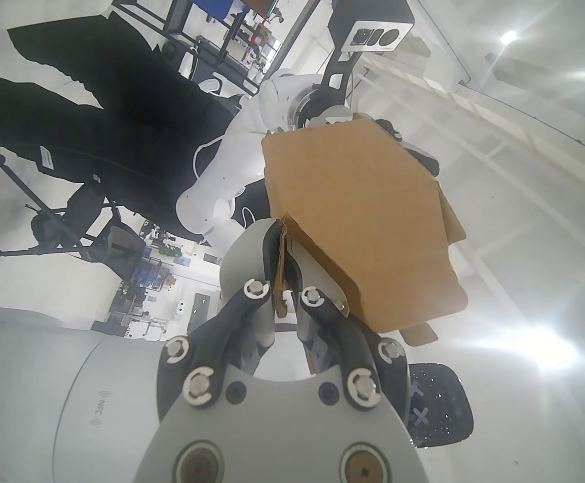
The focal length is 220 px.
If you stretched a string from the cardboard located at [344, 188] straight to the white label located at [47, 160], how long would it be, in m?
0.750 m.
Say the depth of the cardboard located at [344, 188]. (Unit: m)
0.116 m.
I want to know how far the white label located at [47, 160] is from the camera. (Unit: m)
0.499 m.
